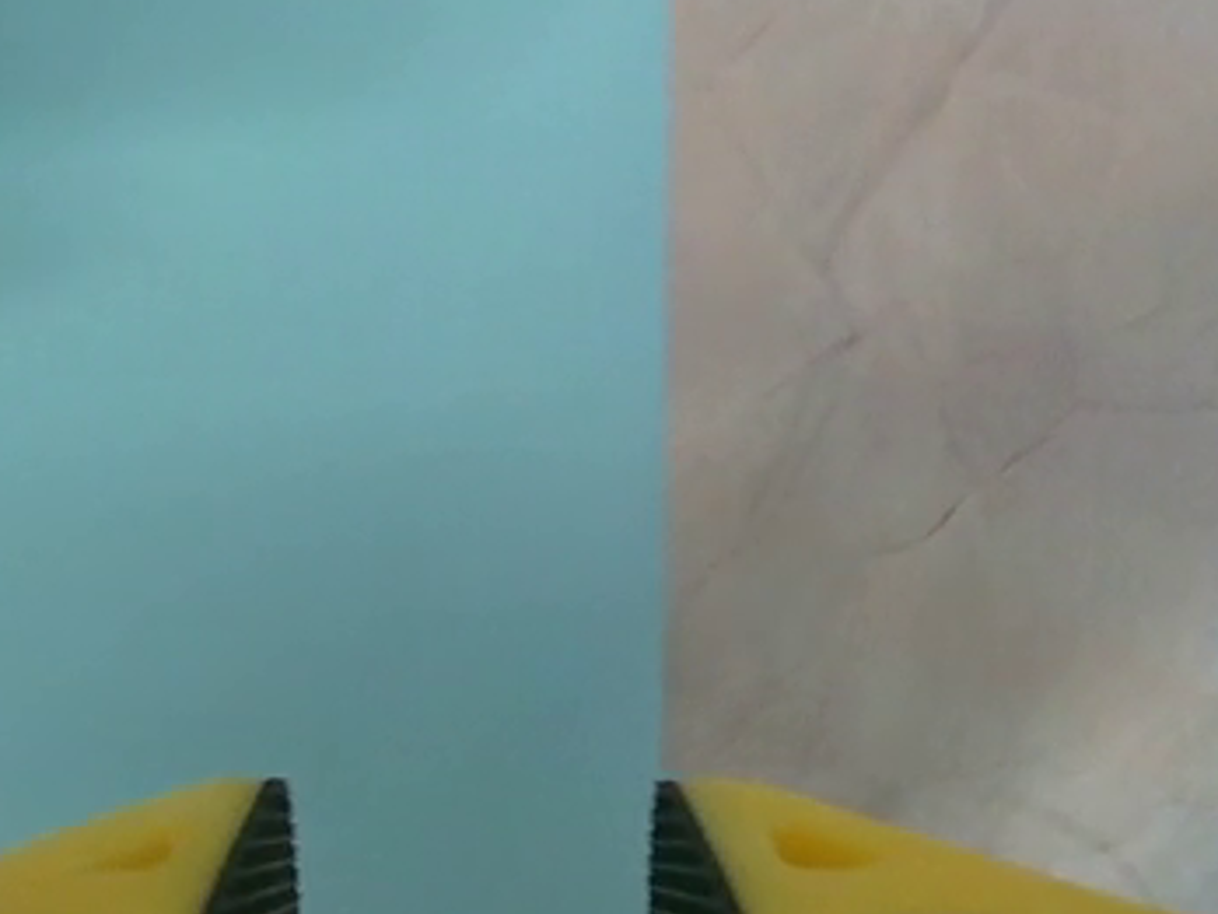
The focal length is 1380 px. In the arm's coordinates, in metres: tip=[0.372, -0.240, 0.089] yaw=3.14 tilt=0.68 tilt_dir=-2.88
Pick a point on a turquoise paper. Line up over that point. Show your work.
Turquoise paper: at (236, 285)
Spot straight below the gripper: (96, 542)
Offset right in the picture ≈ 0.015 m
Offset up in the picture ≈ 0.025 m
Picture right, in the arm's axes = (cos(yaw), sin(yaw)) = (cos(3.14), sin(3.14)) = (-1.000, 0.002)
Picture up, in the arm's axes = (-sin(yaw), cos(yaw)) = (-0.002, -1.000)
Move = offset right × picture right + offset up × picture up = 0.015 × (-1.000, 0.002) + 0.025 × (-0.002, -1.000) = (-0.015, -0.025) m
Goal = tip + move = (0.372, -0.240) + (-0.015, -0.025) = (0.357, -0.265) m
Length of the move = √((-0.015)² + (-0.025)²) = 0.029 m
Lined up to begin with (within 0.02 m)? 0.029 ≥ 0.02, so no
